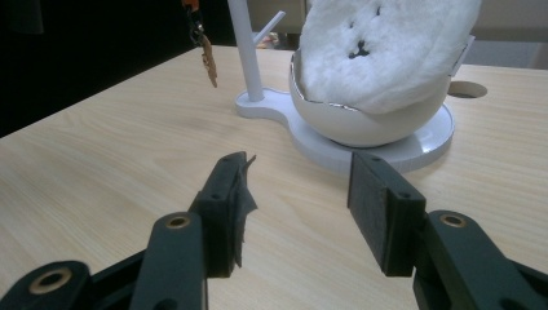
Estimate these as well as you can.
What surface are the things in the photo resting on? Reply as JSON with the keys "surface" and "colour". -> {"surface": "wood-grain table", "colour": "light tan"}
From this vantage point, how far off is the spot at pixel (484, 146)? Answer in a sentence. -> From where the picture was taken, the spot at pixel (484, 146) is about 25.9 cm away.
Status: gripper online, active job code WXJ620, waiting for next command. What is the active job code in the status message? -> WXJ620
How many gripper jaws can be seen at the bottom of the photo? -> There are two gripper jaws.
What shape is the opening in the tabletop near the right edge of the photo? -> It is a round hole, which looks oval from this angle.
How far is the white bowl located at (362, 125) from me, looking through this camera? Answer in a sentence. -> From the viewpoint of this photo, the white bowl located at (362, 125) is 21.2 cm away.
The spot at pixel (191, 224) is how far from the camera? Answer in a sentence. -> Measured from the camera, the spot at pixel (191, 224) is 6.8 cm away.
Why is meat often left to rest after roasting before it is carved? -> Resting helps the meat hold on to its juices, so less runs out when it is cut.
